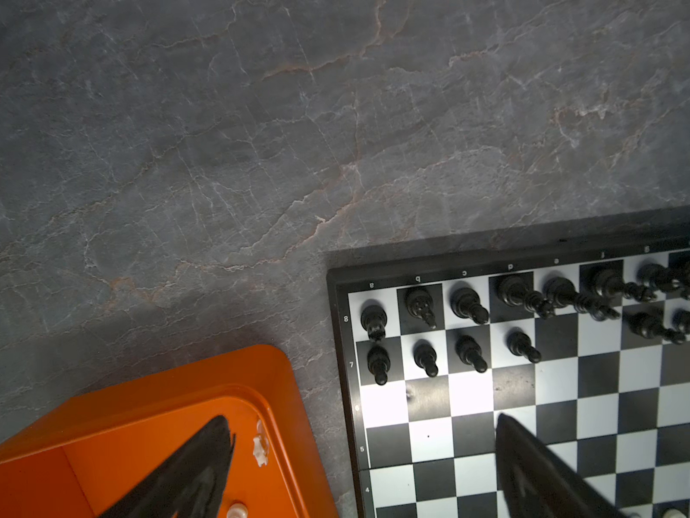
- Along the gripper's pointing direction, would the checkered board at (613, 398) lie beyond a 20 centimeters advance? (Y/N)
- N
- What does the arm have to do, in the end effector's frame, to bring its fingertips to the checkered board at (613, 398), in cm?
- 19 centimeters right, 9 centimeters down, 9 centimeters forward
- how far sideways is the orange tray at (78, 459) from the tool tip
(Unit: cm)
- 22 centimeters left
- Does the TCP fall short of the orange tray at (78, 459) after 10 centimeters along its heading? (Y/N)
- N
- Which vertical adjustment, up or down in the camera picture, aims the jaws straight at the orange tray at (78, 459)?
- down
